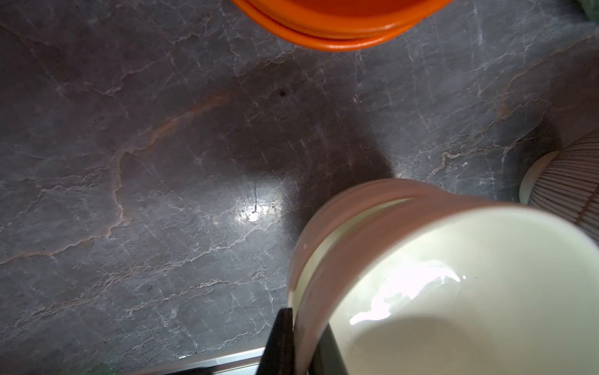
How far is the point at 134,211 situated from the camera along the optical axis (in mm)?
155

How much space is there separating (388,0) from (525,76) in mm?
150

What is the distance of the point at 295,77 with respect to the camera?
0.453ft

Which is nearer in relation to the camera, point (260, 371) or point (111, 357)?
point (260, 371)

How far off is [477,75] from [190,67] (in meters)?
0.179

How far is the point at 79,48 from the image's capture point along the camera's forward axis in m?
0.123

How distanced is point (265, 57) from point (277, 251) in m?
0.124

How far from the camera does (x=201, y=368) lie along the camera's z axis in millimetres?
210

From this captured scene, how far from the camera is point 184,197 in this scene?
15.5 cm

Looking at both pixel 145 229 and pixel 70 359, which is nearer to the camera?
pixel 145 229

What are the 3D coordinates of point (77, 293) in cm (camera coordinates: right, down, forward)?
(-16.5, 7.3, 17.0)

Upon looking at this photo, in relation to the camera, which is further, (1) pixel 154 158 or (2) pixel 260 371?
(1) pixel 154 158

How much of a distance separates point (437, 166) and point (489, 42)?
0.252 ft

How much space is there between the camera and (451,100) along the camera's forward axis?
152 mm

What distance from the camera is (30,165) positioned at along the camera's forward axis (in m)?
0.139

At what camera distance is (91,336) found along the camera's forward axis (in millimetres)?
185

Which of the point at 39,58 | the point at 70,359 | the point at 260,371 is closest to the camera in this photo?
the point at 260,371

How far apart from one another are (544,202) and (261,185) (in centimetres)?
18.3

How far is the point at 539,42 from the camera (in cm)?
14.5

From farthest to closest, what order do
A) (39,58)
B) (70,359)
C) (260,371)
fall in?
1. (70,359)
2. (39,58)
3. (260,371)

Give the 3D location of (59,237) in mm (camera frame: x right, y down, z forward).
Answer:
(-162, 32, 156)

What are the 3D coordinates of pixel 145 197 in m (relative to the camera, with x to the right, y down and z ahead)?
(-0.102, 0.006, 0.153)

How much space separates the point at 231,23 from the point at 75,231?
162 millimetres
